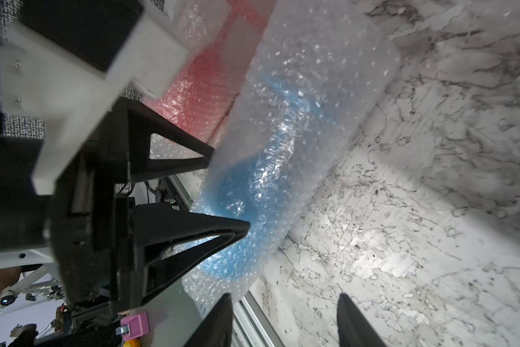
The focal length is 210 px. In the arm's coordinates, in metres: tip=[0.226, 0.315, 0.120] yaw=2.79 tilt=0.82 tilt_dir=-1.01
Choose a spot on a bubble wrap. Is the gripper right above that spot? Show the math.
Bubble wrap: at (319, 75)
Going straight down, the gripper lands at: (371, 252)
Offset right in the picture: about -0.014 m
Offset up in the picture: about 0.120 m
Picture right, in the arm's axes = (cos(yaw), sin(yaw)) = (cos(2.79), sin(2.79)) = (-0.939, 0.344)
Picture up, in the arm's axes = (-sin(yaw), cos(yaw)) = (-0.344, -0.939)
Move = offset right * picture right + offset up * picture up = -0.014 * (-0.939, 0.344) + 0.120 * (-0.344, -0.939) = (-0.028, -0.117) m
Target = tip + move = (0.226, 0.315) + (-0.028, -0.117) = (0.198, 0.198) m
Distance to move = sqrt((-0.028)^2 + (-0.117)^2) = 0.120 m
Lined up (within 0.02 m)? 0.120 >= 0.02, so no
